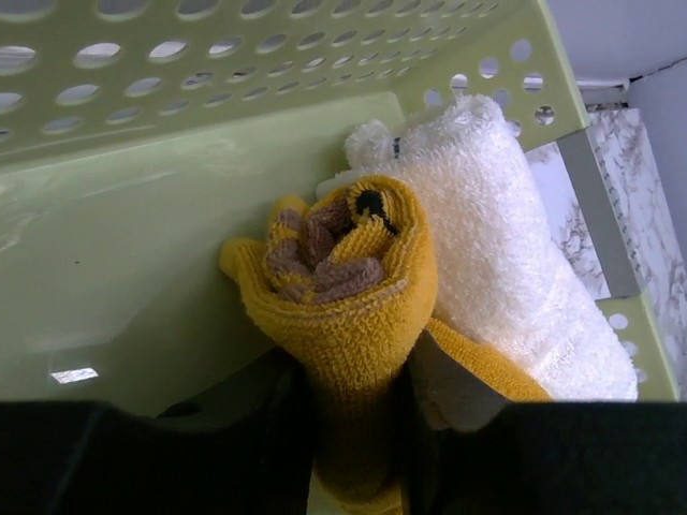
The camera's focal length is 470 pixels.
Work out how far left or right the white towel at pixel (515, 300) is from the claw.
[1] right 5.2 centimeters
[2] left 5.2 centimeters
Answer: [1] right 5.2 centimeters
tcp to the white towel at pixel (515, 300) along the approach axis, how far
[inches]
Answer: 0.3 inches.
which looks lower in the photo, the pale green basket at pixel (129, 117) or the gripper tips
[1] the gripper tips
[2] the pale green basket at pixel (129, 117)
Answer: [1] the gripper tips
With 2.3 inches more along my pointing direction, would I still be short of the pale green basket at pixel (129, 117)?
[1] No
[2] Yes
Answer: [1] No
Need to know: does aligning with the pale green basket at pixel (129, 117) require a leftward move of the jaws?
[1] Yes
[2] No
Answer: [1] Yes
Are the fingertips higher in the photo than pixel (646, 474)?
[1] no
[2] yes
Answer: [2] yes
